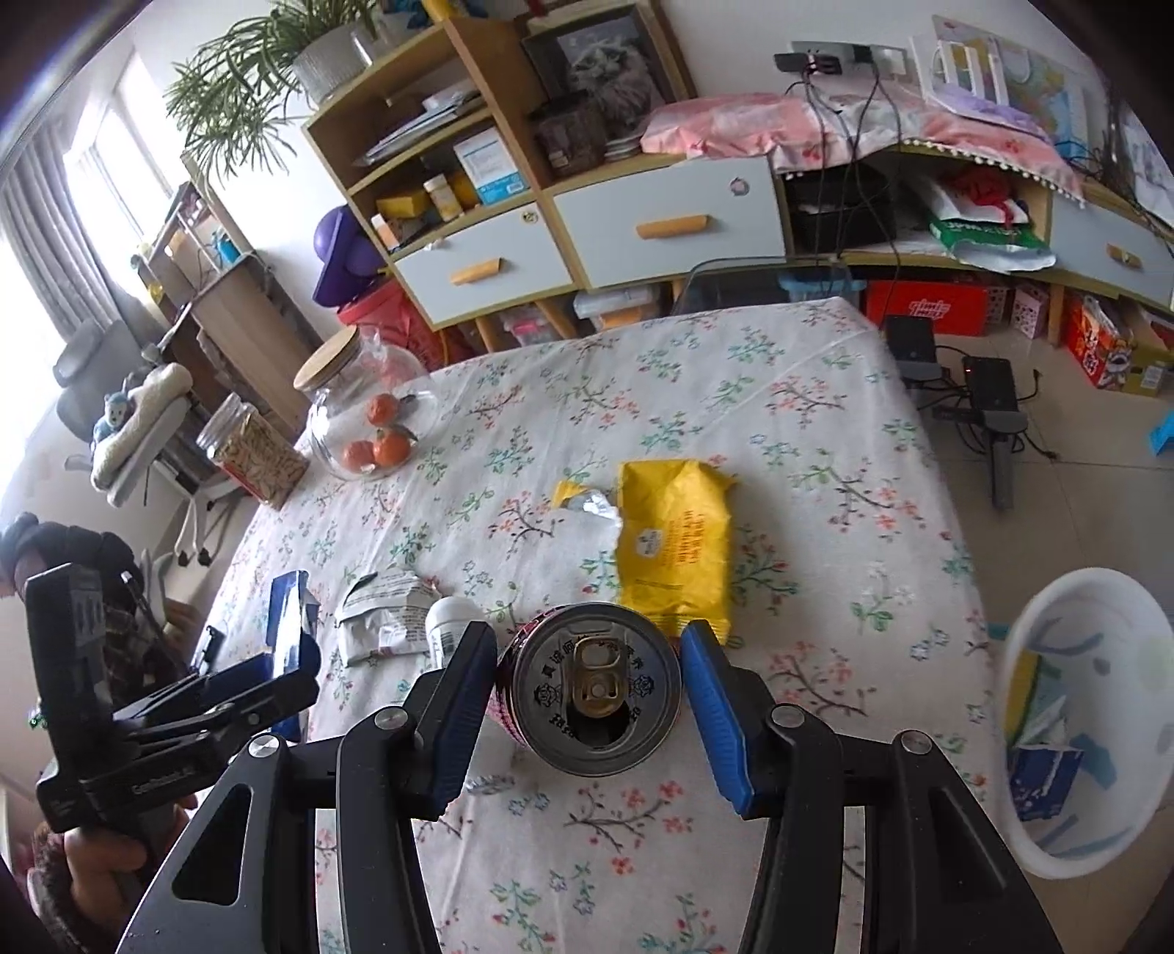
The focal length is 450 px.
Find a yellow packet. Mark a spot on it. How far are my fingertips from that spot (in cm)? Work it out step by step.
Where the fingertips would meet: at (593, 641), depth ~ 12.9 cm
Yellow packet: at (674, 534), depth ~ 25.2 cm
Ahead = object depth - fingertip depth = 25.2 - 12.9 = 12.3 cm
Right of the fingertips ~ 4.7 cm
Down from the fingertips ~ -2.7 cm
Distance = sqrt(ahead**2 + right**2 + down**2) = sqrt(12.3**2 + 4.7**2 + (-2.7)**2) = 13.4 cm
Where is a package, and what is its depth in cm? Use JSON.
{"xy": [483, 153], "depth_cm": 60.6}
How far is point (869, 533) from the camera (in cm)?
21.6
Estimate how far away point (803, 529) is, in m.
0.235
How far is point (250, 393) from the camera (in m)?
1.250
